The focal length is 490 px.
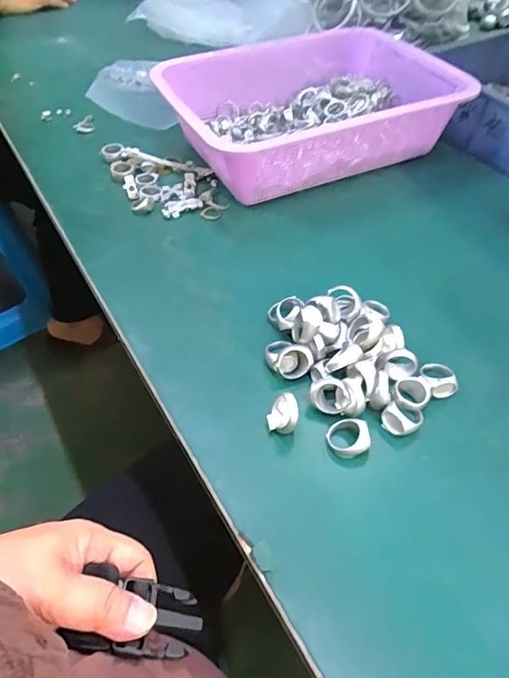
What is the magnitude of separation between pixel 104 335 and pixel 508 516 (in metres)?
1.076

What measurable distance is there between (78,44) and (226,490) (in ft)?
2.563

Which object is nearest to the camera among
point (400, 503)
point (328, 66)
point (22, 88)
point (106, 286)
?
point (400, 503)

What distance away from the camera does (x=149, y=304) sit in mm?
422

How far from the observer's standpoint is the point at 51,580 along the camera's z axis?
24.0 cm

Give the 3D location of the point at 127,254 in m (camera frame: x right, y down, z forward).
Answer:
(-0.119, -0.079, 0.460)

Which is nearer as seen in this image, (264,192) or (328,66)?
(264,192)

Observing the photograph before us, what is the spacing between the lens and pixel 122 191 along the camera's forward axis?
0.519m

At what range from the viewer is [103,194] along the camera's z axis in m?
0.516

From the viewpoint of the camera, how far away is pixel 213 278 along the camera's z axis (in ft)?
1.445

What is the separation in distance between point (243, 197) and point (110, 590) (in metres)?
0.367

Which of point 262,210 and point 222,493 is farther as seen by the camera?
point 262,210

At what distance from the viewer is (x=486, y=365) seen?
0.374 meters

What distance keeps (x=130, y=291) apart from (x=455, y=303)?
282mm

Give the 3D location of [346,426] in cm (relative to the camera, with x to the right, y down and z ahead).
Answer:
(6.1, 5.8, 32.7)

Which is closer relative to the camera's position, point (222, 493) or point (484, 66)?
point (222, 493)

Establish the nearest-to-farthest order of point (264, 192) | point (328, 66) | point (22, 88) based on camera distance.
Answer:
point (264, 192), point (328, 66), point (22, 88)

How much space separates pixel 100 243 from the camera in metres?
0.469

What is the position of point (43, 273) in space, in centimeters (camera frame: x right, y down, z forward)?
(-50.8, -15.7, 118.4)

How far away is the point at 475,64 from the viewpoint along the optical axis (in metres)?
0.651

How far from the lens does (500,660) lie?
0.247m

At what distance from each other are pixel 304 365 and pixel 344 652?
7.00 inches

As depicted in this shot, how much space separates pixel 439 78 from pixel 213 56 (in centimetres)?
25.1
